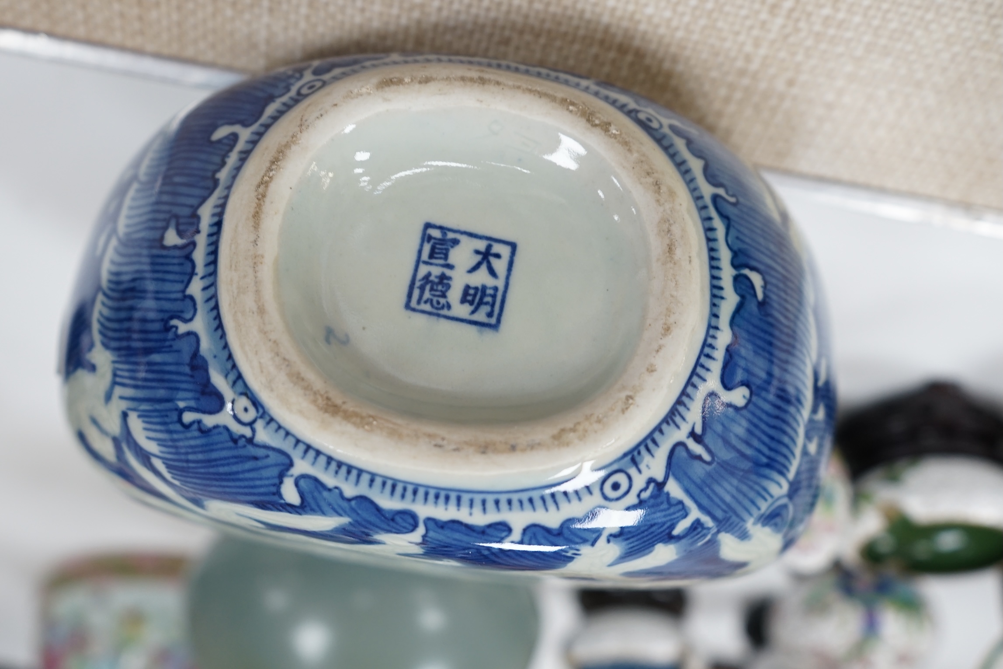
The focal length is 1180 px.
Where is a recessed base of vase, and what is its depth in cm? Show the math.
Location: (460, 273)
Endpoints: (223, 241), (705, 301)
Size in the image = √((705 - 223)² + (301 - 241)²) = 486 px
Real size ≈ 10.3 cm
Distance from the camera = focal length × real size / size in the image = 1180 × 10.3 / 486 = 25.0 cm
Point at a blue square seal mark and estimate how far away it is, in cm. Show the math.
Location: (460, 276)
Endpoints: (414, 264), (508, 287)
Size in the image = √((508 - 414)² + (287 - 264)²) = 97 px
Real size ≈ 2.1 cm
Distance from the camera = focal length × real size / size in the image = 1180 × 2.1 / 97 = 25.5 cm
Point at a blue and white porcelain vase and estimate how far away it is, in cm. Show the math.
Location: (454, 327)
Endpoints: (81, 272), (827, 381)
Size in the image = √((827 - 81)² + (381 - 272)²) = 754 px
Real size ≈ 15.7 cm
Distance from the camera = focal length × real size / size in the image = 1180 × 15.7 / 754 = 24.6 cm
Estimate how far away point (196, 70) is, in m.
0.307
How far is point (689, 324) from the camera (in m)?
0.234
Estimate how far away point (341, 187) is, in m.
0.255
